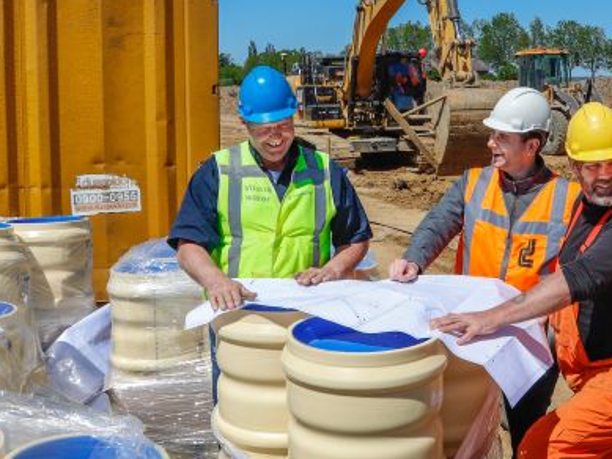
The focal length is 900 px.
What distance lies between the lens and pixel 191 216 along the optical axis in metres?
3.53

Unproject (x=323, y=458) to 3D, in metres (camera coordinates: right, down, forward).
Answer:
(0.05, 0.58, 2.35)

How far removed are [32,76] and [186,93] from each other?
0.91 m

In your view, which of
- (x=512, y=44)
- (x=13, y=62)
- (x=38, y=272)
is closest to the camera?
(x=38, y=272)

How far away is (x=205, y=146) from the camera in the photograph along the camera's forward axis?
18.8 feet

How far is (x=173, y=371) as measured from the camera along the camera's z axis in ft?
12.7

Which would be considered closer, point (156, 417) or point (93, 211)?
point (156, 417)

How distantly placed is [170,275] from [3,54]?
243cm

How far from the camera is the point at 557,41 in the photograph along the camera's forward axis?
6944cm

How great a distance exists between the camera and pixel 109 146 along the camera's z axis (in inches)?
224

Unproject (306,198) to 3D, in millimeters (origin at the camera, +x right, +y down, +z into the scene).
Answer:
(3, -123, 3577)

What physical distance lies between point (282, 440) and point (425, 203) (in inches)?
482

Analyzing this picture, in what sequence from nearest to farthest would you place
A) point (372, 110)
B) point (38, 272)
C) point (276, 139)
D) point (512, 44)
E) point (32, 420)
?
1. point (32, 420)
2. point (276, 139)
3. point (38, 272)
4. point (372, 110)
5. point (512, 44)

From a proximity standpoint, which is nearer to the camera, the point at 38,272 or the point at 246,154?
the point at 246,154

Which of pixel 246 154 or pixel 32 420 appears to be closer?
pixel 32 420

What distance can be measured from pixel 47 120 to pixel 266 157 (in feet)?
8.21

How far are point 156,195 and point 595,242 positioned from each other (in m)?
3.41

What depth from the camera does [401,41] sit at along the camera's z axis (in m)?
76.7

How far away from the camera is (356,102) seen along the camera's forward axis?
18.6 meters

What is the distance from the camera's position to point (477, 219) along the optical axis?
3582 millimetres

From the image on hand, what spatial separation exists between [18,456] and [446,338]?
3.70ft

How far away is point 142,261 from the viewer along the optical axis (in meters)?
4.19

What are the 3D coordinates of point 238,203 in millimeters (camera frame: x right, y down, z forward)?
(-259, -104, 3549)
